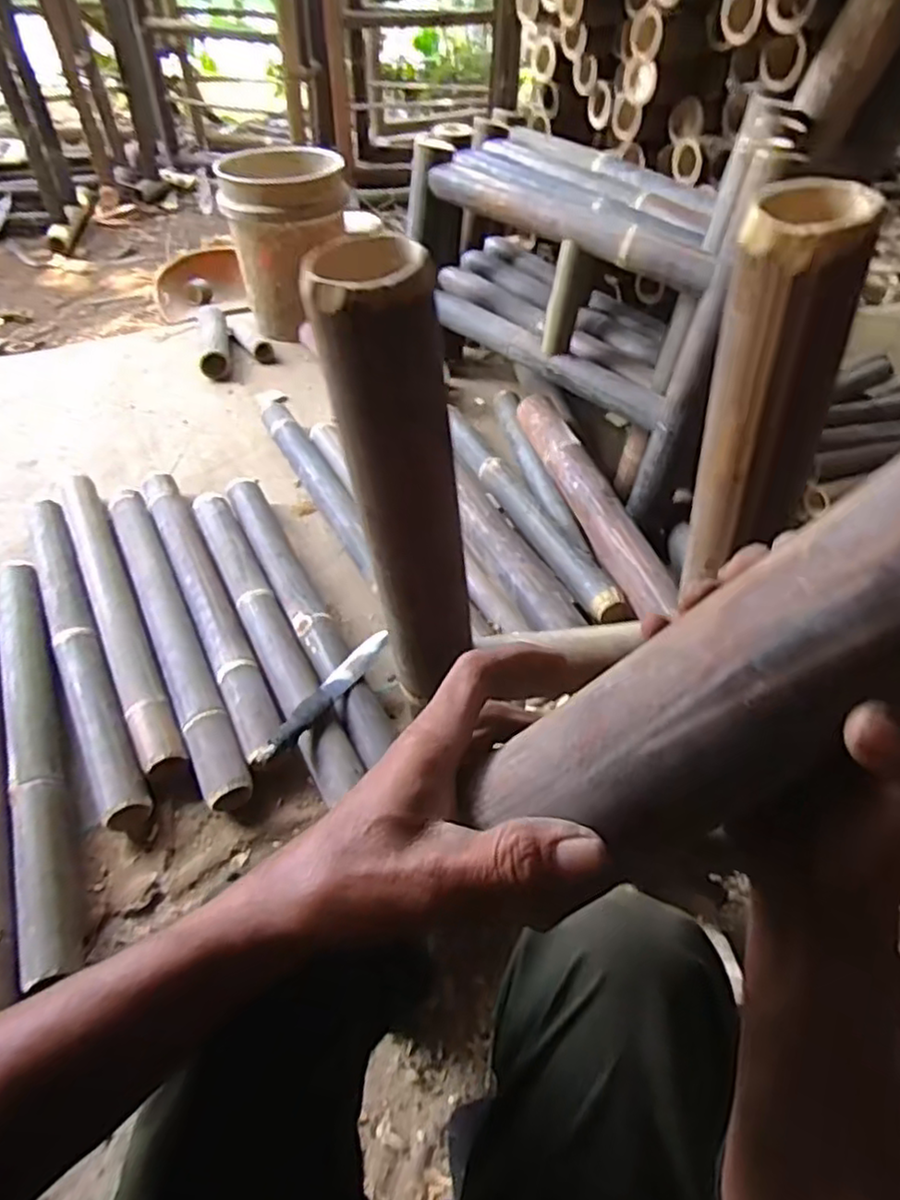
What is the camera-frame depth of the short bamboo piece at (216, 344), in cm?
165.5
